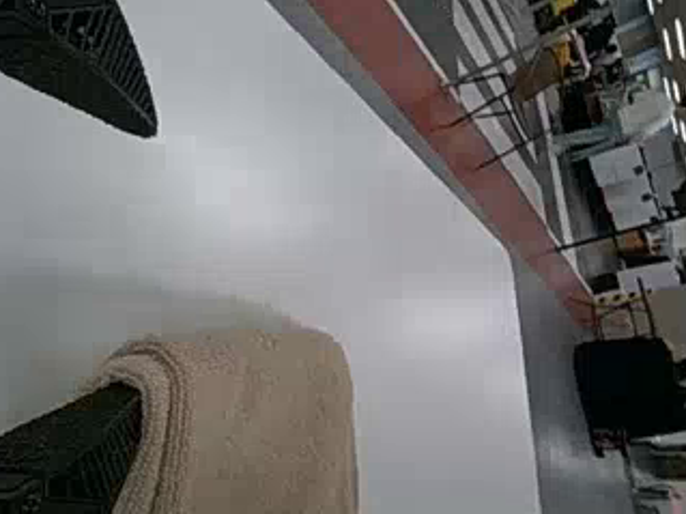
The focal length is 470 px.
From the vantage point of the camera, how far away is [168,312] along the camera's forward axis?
25.6 centimetres

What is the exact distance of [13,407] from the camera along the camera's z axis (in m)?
0.188

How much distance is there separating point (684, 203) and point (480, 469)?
16.122ft

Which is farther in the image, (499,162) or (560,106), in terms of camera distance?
(560,106)

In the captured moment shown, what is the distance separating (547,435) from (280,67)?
3.707 m

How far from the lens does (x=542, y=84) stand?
126.83 inches

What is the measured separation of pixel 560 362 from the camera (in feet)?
13.617

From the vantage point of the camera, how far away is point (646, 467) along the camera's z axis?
16.893ft

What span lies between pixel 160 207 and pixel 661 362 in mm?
4763

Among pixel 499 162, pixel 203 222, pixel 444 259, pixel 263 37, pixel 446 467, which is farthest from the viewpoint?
pixel 499 162

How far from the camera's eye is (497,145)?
13.414 ft

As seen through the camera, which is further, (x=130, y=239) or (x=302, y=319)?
(x=302, y=319)

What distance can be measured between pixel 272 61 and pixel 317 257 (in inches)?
6.69

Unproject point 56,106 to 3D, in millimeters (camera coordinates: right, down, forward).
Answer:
(-145, -76, 233)

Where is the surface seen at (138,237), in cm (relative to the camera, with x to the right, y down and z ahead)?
(-11.1, -1.1, 25.2)

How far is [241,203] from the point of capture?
320 millimetres

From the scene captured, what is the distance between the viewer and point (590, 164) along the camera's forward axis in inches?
261.55
